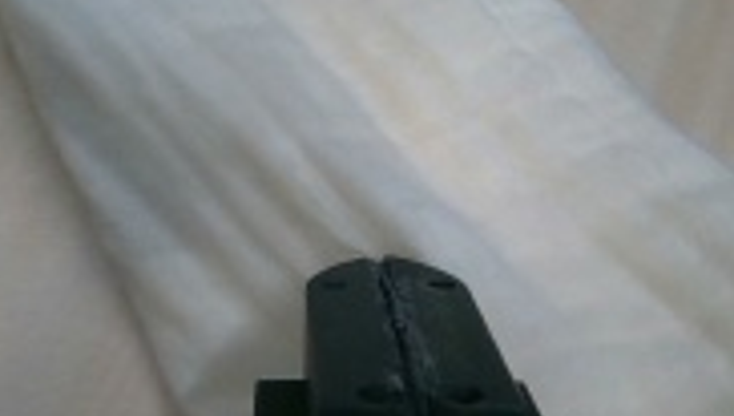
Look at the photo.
The real-world distance between the point at (x=639, y=216) and the cloth at (x=417, y=58) is approximately 0.036 meters.
Relative to the camera, the point at (x=699, y=272) sits at a depth of 0.120 meters.
The cloth at (x=417, y=58) appears at a camera distance of 0.123 meters.
The point at (x=50, y=151) appears at a camera distance of 0.125 meters.
Going straight from the point at (x=469, y=14) to the point at (x=50, y=151) covers 0.064 meters.
The distance from the point at (x=574, y=203) to the point at (x=699, y=272) is 0.020 meters.
The estimated distance from the point at (x=522, y=321) to the point at (x=98, y=216) is 0.060 meters.
Measured from the camera, the point at (x=98, y=216) is 0.121 meters away.
